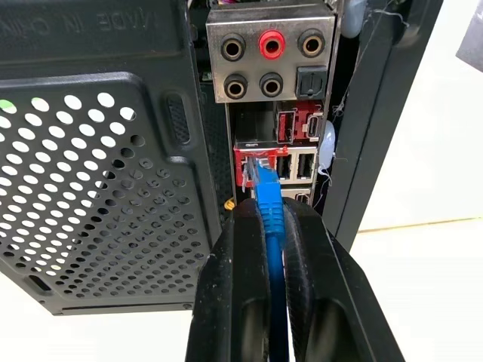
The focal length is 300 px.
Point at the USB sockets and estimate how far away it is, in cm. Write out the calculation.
Location: (303, 164)
Endpoints: (276, 165), (315, 165)
Size in the image = 315 - 276 = 39 px
Physical size ≈ 1.5 cm
Depth = focal length · physical size / size in the image = 300 · 1.5 / 39 = 11.5 cm
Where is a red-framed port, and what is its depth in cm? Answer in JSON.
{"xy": [239, 167], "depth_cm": 11.9}
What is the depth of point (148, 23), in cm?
7.9
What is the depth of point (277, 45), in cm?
8.8
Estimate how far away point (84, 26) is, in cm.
7.9
